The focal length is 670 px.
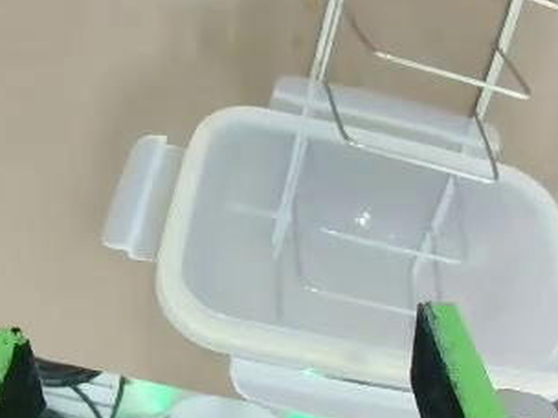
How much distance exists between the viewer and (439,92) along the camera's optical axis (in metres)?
0.350

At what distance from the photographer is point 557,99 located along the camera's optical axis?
1.152 ft

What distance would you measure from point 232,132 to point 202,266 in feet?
0.257

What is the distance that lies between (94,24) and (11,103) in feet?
0.228

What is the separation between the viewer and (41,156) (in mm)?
370

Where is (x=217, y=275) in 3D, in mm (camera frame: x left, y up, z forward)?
(24, -26, 261)

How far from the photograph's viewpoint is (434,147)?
13.79 inches

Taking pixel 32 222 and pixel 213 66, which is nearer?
pixel 213 66

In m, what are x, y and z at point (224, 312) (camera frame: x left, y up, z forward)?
(0.020, -0.040, 0.251)

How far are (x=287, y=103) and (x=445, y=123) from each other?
0.284ft

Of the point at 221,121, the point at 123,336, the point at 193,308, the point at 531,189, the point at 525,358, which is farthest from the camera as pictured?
the point at 123,336

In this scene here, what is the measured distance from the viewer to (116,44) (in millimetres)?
341

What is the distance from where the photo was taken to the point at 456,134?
1.158 feet

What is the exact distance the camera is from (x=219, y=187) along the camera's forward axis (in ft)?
0.938

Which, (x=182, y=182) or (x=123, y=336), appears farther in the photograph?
(x=123, y=336)

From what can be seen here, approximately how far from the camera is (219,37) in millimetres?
339

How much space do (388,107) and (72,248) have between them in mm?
206

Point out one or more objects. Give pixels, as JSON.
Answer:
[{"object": "clear lid", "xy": [369, 257]}]
